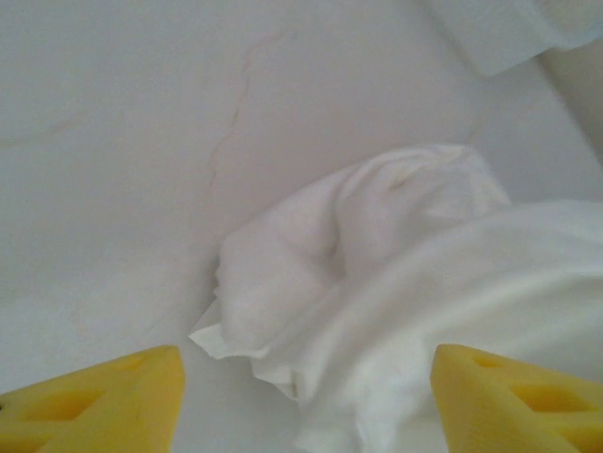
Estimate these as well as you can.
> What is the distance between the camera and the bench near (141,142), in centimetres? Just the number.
29.4
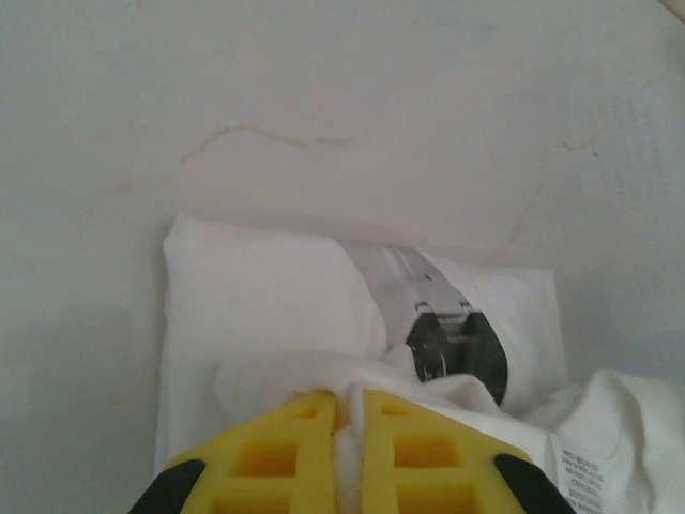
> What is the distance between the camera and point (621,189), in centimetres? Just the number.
34.5
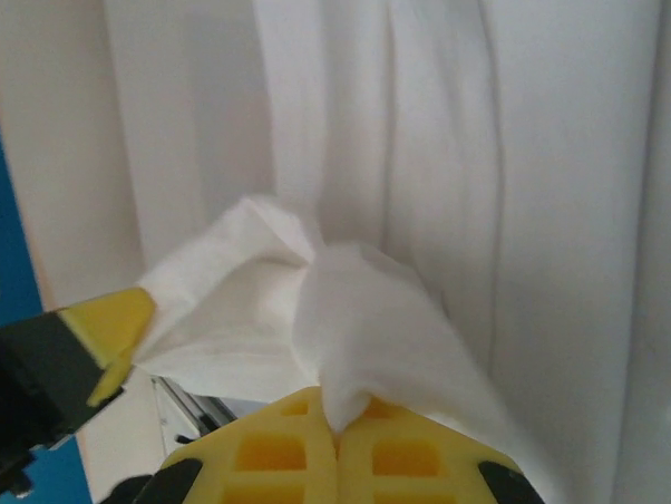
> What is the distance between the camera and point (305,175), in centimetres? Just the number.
27.6
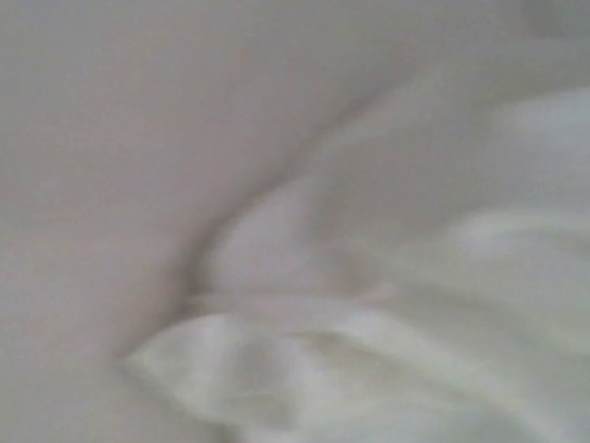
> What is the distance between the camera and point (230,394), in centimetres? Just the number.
26.0
